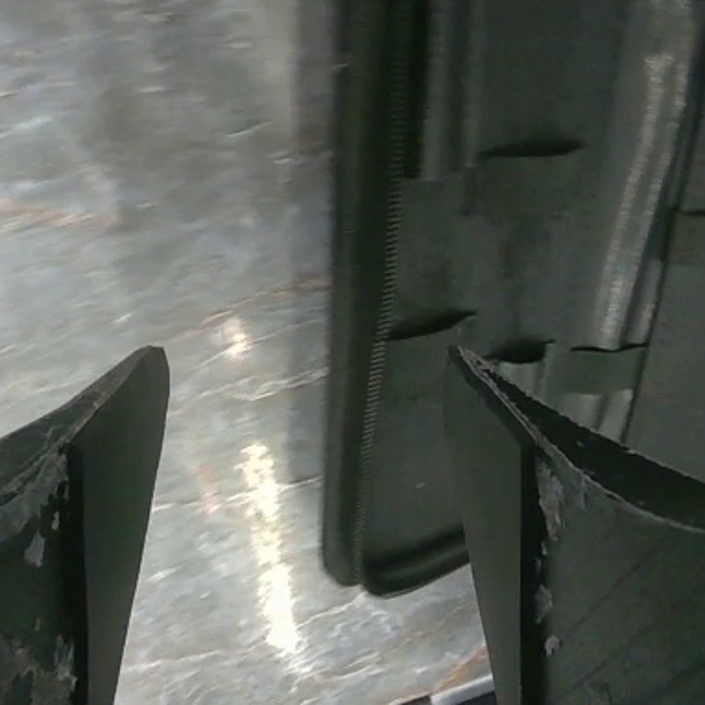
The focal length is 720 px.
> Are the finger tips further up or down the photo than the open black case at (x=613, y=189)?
The finger tips are further down in the photo.
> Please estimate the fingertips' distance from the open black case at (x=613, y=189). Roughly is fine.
Distance from the fingertips to the open black case at (x=613, y=189): 12 cm.
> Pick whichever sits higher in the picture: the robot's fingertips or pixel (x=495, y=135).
Pixel (x=495, y=135) is higher in the picture.
